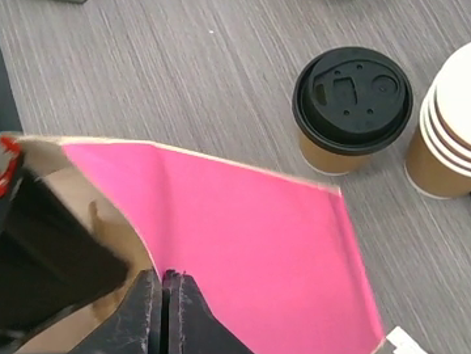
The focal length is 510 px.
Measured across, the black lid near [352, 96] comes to 3.4 in.
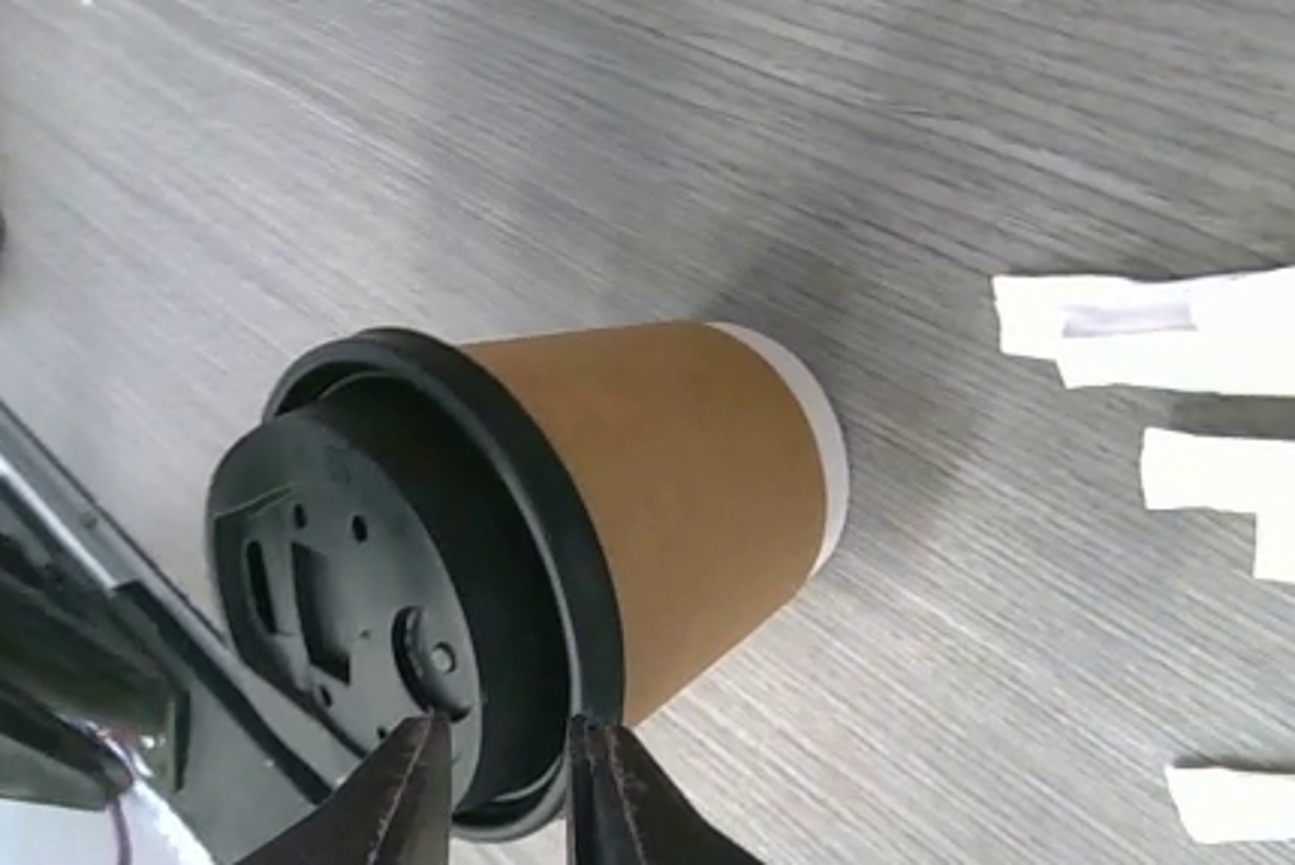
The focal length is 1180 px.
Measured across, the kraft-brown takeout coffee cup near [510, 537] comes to 4.1 in.
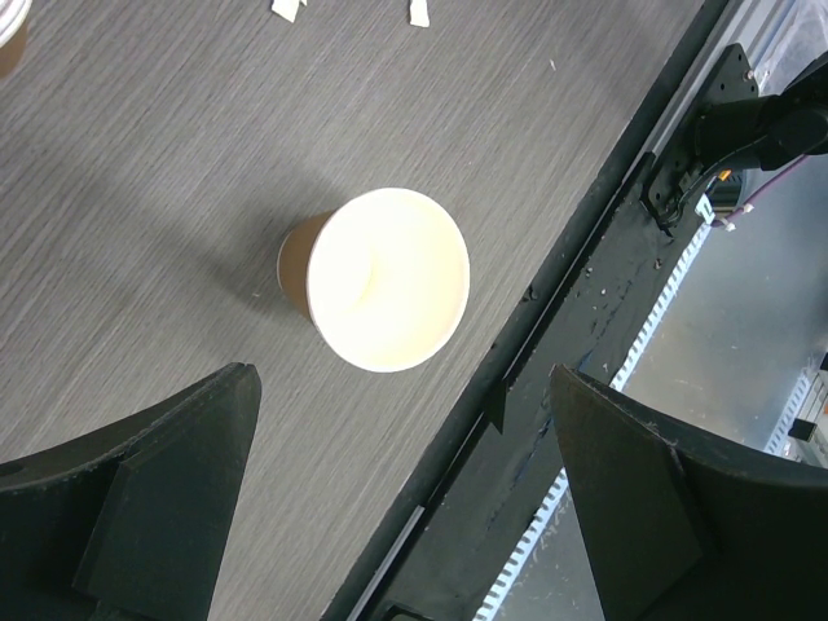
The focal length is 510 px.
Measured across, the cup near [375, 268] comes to 3.3 in.
